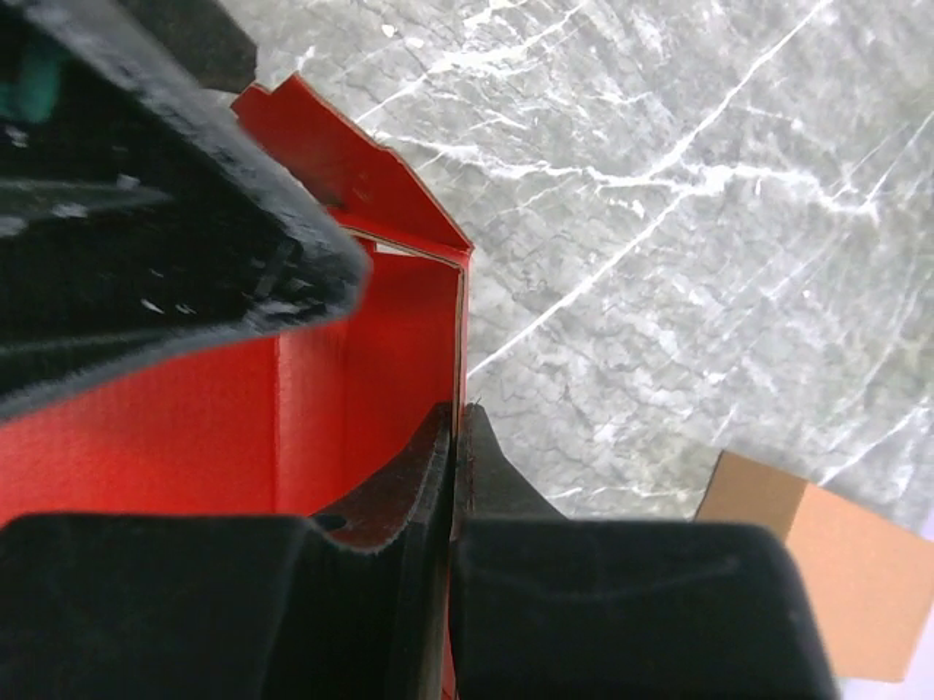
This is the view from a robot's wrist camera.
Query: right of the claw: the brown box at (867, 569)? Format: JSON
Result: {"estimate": true}
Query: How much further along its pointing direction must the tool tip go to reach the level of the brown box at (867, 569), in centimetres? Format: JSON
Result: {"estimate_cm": 2.6}
